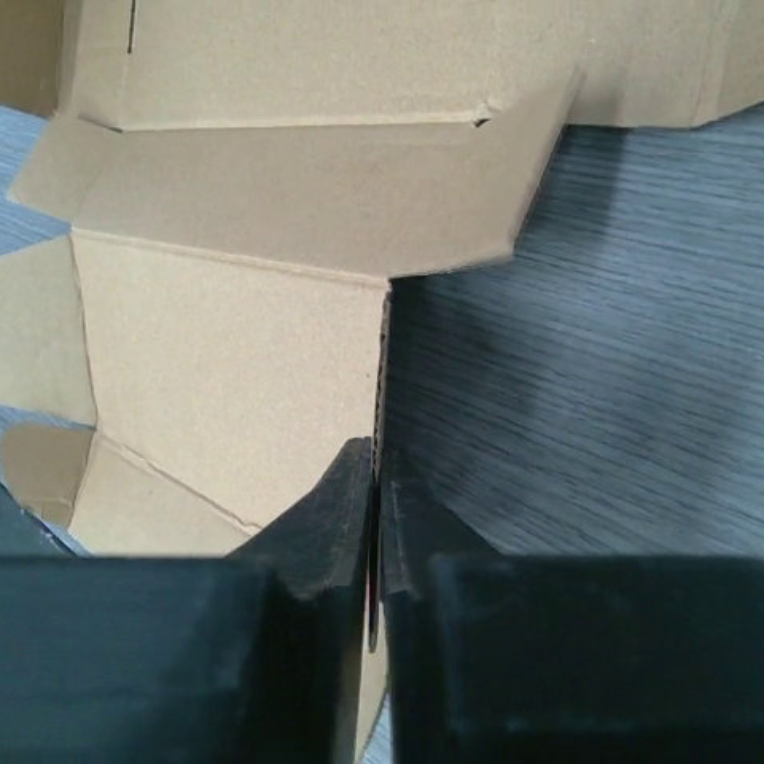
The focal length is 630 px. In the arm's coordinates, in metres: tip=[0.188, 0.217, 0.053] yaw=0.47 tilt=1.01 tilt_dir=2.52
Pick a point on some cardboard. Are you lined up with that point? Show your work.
Cardboard: pixel (131, 64)
Going straight down, the gripper lands at: (455, 441)
Gap right in the picture ≈ -0.147 m
Gap up in the picture ≈ 0.144 m
Picture right, in the arm's axes = (cos(yaw), sin(yaw)) = (cos(0.47), sin(0.47)) = (0.892, 0.453)
Picture up, in the arm's axes = (-sin(yaw), cos(yaw)) = (-0.453, 0.892)
Move = gap right · picture right + gap up · picture up = -0.147 · (0.892, 0.453) + 0.144 · (-0.453, 0.892) = (-0.196, 0.062) m
Target = tip + move = (0.188, 0.217) + (-0.196, 0.062) = (-0.008, 0.279) m
Length of the move = √((-0.196)² + 0.062²) = 0.206 m
Lined up (within 0.02 m)? 0.206 ≥ 0.02, so no
